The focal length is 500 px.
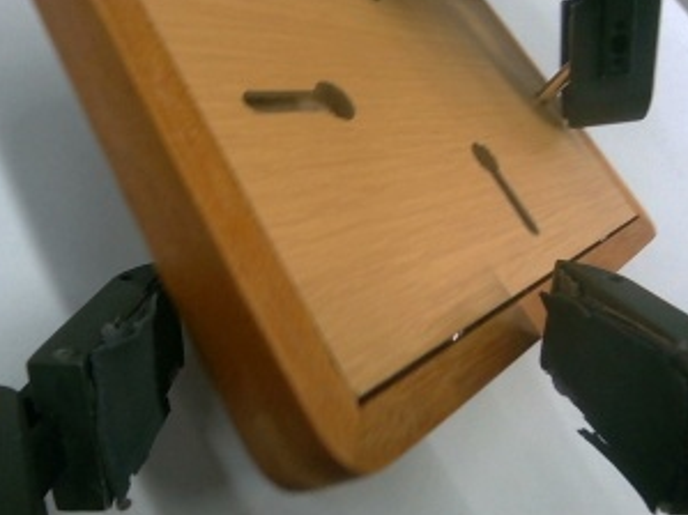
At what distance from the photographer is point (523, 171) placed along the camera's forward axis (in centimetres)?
14.6

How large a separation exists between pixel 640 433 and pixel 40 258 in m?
0.115

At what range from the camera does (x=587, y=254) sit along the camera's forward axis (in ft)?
0.457

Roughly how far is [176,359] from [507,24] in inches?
9.20

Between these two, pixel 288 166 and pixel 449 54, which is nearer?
pixel 288 166

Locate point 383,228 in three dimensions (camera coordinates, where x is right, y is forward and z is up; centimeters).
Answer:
(0.7, 9.7, 0.6)

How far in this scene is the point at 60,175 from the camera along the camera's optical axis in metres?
0.114

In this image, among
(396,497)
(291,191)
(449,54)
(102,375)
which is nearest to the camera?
(102,375)

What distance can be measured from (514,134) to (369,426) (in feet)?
0.366

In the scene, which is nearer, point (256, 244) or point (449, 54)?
point (256, 244)

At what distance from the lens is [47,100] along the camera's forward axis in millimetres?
120

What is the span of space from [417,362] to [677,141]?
26.5 centimetres

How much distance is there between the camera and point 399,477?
120 millimetres

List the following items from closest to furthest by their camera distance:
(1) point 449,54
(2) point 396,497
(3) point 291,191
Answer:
(3) point 291,191, (2) point 396,497, (1) point 449,54

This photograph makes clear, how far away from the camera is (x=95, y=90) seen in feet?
0.254

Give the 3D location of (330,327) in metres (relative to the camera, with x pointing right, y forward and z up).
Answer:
(-0.002, 0.078, -0.011)

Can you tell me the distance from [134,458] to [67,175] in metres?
0.075

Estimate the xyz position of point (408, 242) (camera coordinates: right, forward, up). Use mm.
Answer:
(13, 100, 3)

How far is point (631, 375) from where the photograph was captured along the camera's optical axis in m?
0.074

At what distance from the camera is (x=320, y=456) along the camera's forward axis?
0.224 feet

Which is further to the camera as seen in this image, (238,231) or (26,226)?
(26,226)

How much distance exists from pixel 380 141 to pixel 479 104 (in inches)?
2.55

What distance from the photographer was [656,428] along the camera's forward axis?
2.77 inches
